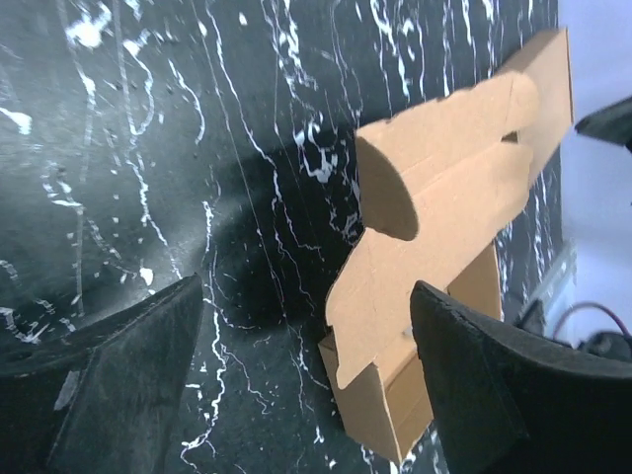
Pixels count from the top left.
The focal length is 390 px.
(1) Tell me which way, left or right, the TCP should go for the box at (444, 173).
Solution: right
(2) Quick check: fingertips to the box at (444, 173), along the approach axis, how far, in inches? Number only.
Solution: 4.1
